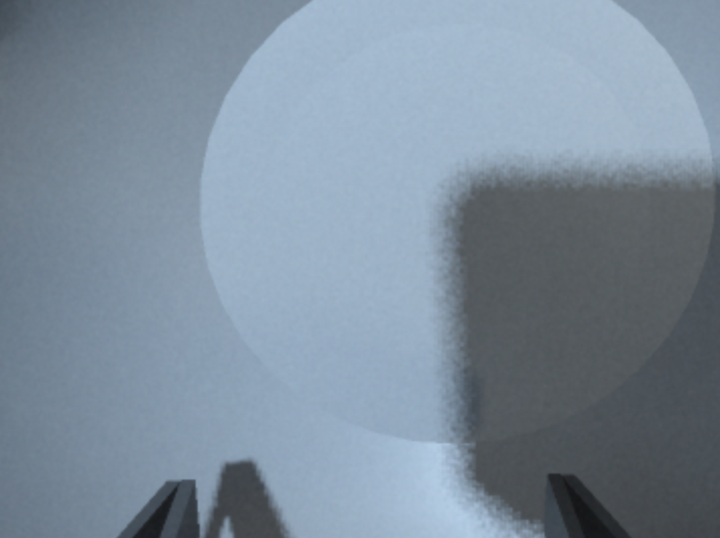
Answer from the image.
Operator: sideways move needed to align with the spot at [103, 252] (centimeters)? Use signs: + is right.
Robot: -3.2
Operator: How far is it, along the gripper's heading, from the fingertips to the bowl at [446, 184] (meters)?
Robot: 0.022
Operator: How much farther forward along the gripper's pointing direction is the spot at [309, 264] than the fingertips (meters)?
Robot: 0.022
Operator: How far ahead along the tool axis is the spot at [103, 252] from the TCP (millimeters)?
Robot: 15
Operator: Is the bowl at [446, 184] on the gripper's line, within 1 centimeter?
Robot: No
